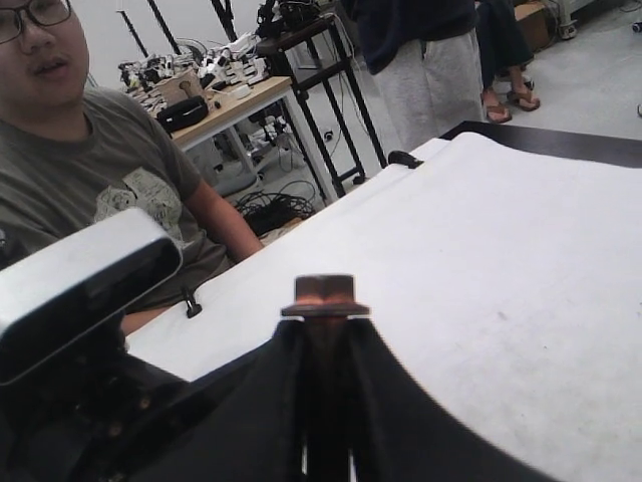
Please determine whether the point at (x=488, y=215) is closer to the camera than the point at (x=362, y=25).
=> Yes
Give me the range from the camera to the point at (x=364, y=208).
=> 71.8 centimetres
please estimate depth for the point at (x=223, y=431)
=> 7.2 centimetres
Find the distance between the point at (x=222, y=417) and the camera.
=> 7.7 centimetres
